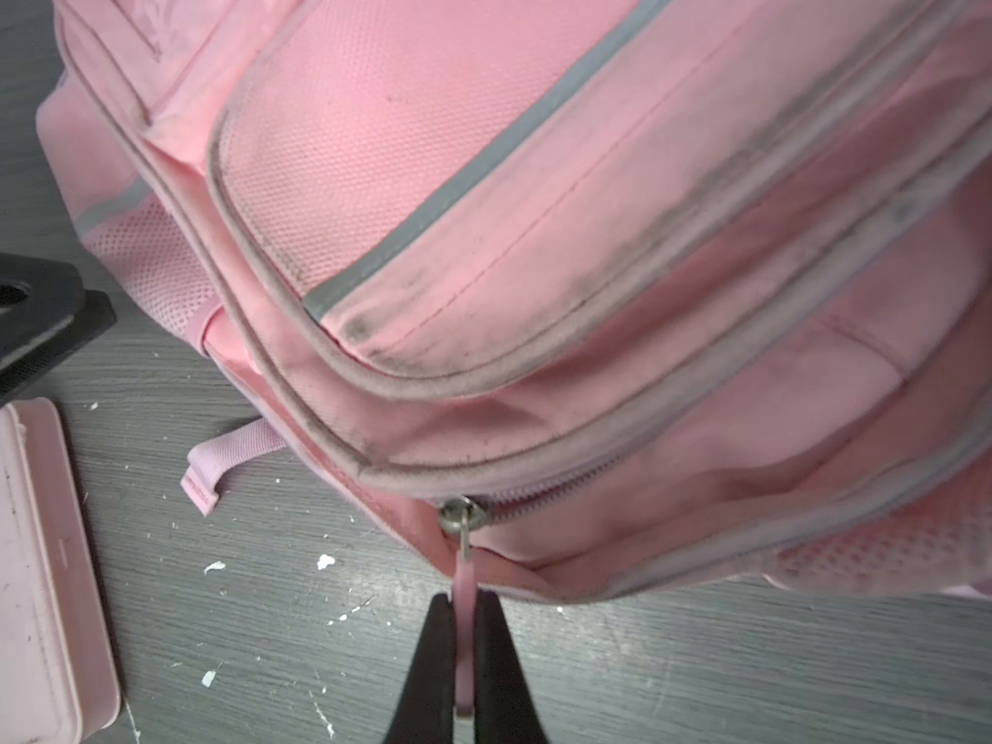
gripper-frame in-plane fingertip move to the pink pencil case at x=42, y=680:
Left 9.6 inches and down 6.6 inches.
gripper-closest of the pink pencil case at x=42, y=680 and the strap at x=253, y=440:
The strap.
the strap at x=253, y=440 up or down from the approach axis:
Down.
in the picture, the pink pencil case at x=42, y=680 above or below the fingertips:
Below.
